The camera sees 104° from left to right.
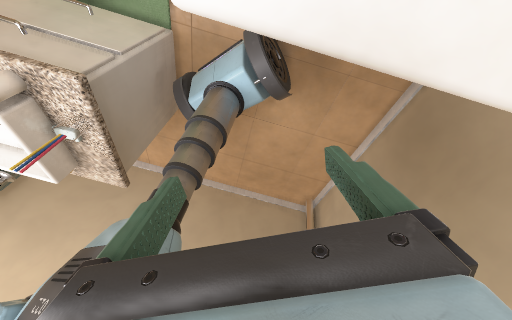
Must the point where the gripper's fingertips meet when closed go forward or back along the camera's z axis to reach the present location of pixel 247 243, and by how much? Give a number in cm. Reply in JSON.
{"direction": "back", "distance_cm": 8.9}

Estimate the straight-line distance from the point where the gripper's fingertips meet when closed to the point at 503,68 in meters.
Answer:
0.38

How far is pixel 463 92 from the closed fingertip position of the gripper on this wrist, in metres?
0.37

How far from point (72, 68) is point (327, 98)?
3.921ft

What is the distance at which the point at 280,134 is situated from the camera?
1.49 metres

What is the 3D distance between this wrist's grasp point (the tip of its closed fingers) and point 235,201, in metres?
1.87

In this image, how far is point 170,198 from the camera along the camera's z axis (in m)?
0.14

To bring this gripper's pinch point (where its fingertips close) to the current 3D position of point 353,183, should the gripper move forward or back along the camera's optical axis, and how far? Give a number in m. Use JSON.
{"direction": "back", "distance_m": 0.050}

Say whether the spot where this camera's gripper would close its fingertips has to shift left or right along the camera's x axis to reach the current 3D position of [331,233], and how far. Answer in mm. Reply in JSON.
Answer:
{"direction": "right", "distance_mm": 26}

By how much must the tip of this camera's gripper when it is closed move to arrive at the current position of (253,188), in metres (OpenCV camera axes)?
(-0.022, 0.280, 1.881)

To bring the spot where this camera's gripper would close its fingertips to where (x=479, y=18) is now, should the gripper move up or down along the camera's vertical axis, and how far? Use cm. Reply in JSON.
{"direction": "up", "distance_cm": 18.0}

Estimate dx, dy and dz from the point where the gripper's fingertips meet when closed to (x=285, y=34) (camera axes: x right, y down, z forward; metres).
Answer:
(0.045, -0.190, 0.134)

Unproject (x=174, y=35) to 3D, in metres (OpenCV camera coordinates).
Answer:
(-0.457, -0.698, 1.120)

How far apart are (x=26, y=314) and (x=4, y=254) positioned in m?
1.68

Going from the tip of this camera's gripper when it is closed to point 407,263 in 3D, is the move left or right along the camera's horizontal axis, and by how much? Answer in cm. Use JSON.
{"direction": "right", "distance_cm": 3.9}

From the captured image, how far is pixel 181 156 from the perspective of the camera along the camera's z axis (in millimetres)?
603

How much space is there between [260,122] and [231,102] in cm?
61.6

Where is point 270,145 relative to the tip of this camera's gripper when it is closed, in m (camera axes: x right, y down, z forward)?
(0.118, -0.125, 1.431)

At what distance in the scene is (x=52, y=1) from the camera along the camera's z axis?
37.75 inches

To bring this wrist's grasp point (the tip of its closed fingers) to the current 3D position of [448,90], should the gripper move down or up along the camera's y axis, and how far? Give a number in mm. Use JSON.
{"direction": "up", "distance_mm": 117}
